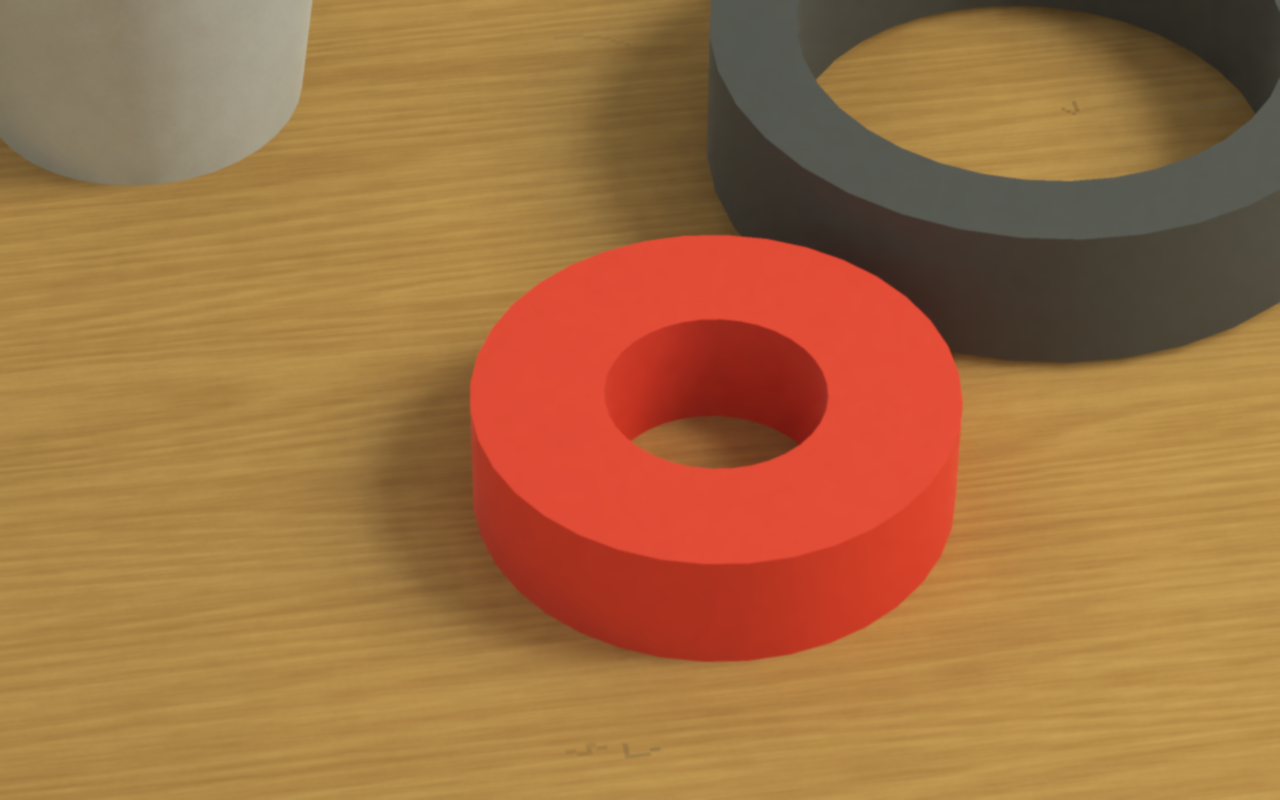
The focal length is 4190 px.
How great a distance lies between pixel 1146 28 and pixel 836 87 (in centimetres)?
5.3

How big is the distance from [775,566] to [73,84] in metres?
0.15

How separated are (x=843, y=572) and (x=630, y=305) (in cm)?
5.8

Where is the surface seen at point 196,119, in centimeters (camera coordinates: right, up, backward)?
(-6.9, 4.4, -65.4)

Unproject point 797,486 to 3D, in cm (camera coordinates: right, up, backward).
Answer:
(2.2, -1.2, -58.3)

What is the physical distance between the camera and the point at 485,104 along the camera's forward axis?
2.223 ft

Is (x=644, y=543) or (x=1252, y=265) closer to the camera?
(x=644, y=543)

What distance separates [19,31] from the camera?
64.0cm

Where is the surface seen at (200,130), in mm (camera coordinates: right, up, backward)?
(-69, 42, -656)

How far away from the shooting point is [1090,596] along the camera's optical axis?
0.59 meters

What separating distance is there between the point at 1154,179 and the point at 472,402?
0.11 meters

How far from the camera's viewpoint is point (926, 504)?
0.58m

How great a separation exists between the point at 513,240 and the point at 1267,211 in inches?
4.59

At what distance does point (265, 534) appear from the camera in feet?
1.98

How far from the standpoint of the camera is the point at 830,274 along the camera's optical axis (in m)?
0.62

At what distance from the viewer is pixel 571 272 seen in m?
0.62

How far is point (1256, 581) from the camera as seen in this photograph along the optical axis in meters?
0.60

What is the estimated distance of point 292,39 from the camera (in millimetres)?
660

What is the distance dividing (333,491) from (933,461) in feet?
0.29
